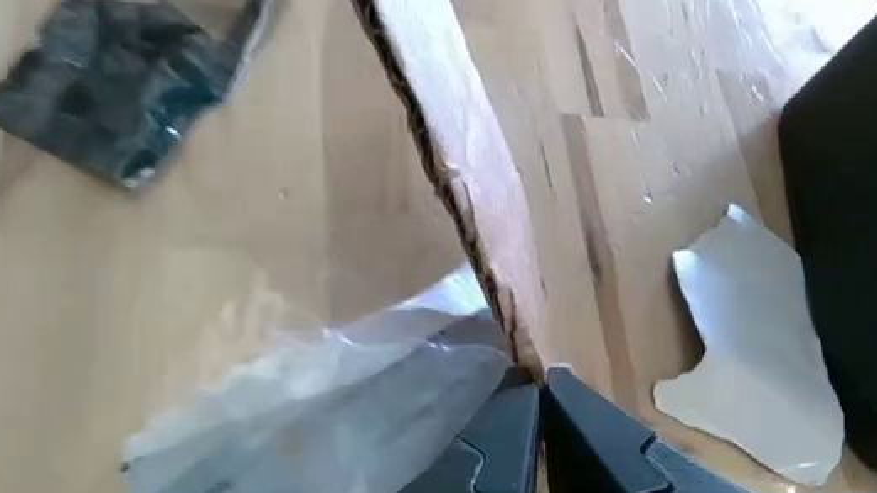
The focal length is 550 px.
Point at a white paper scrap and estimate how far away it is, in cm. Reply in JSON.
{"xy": [761, 359], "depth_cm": 20.1}
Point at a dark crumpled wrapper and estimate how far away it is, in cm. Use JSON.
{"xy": [123, 74], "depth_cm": 16.7}
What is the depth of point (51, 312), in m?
0.141
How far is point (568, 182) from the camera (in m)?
0.206
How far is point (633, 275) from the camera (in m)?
0.200
